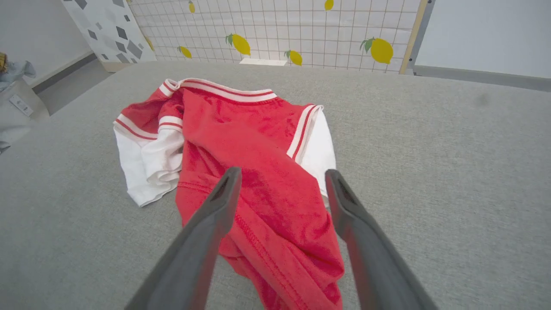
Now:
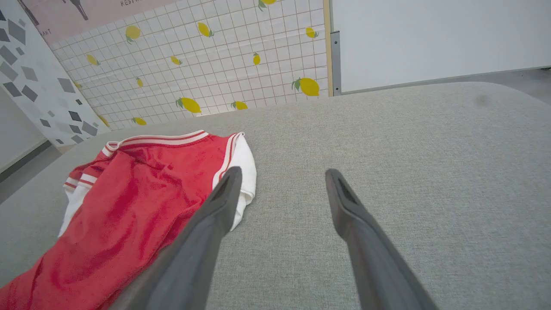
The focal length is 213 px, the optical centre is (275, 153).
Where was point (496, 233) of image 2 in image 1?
out of view
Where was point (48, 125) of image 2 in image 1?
[95, 37]
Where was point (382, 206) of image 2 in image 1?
[503, 264]
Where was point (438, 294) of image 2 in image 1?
out of view
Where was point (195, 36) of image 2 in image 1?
out of view
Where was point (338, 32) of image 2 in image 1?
out of view
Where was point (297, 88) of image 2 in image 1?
[366, 49]
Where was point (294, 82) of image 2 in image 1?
[365, 41]
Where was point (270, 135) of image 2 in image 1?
[351, 116]
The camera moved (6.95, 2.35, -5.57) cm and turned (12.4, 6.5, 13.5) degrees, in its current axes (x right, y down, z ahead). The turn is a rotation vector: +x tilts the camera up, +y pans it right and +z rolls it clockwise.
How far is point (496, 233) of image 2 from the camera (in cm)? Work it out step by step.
In image 1: out of view, so can't triangulate
Depth by eye ~ 17.5 cm
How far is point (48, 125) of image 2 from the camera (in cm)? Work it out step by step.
In image 1: (95, 37)
Lens distortion: too large to triangulate
Depth by eye ~ 124.0 cm
